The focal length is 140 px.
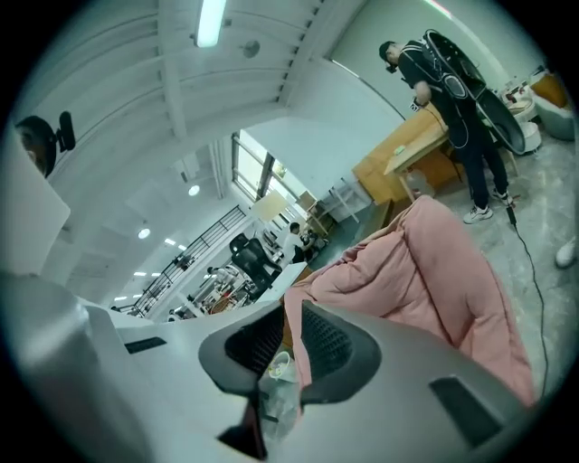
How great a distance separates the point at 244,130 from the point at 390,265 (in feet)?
16.148

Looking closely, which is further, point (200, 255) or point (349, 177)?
point (200, 255)

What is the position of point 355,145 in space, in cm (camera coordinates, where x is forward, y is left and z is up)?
(207.0, -112.1, 161.5)

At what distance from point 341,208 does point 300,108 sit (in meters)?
2.323

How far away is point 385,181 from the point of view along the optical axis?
80.23 inches

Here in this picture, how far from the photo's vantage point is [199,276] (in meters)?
5.827

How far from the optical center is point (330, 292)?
0.463m

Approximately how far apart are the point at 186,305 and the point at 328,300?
7456 mm

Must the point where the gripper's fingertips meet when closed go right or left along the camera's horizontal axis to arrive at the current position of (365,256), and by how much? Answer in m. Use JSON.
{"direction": "right", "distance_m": 0.235}

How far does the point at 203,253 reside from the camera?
20.233 feet

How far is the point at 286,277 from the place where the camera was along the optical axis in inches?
48.72

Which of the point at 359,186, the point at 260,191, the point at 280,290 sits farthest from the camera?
the point at 260,191

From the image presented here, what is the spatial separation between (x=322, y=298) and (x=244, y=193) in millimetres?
7712

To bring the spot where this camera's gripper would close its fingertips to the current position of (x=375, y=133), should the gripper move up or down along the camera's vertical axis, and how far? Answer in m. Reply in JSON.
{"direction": "up", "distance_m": 1.722}

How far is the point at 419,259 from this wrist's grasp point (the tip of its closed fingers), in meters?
0.409

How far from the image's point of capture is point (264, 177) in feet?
16.587

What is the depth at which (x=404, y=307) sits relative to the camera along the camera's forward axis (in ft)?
1.039

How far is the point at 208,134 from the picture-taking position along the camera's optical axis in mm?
1470

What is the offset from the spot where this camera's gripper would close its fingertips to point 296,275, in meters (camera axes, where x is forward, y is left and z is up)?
(0.978, -0.030, -0.275)

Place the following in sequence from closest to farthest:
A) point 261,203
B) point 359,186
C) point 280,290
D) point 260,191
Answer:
point 280,290 → point 359,186 → point 261,203 → point 260,191

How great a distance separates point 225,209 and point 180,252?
10.916 ft

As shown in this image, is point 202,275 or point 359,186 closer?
point 359,186

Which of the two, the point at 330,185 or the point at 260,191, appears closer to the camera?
the point at 330,185

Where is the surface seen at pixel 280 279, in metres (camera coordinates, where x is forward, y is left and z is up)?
(1.302, 0.123, -0.441)

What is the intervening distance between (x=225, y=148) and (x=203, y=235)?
4.396 meters

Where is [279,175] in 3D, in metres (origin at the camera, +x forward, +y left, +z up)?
(4.602, 0.508, 2.098)

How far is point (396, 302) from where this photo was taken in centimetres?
33.0
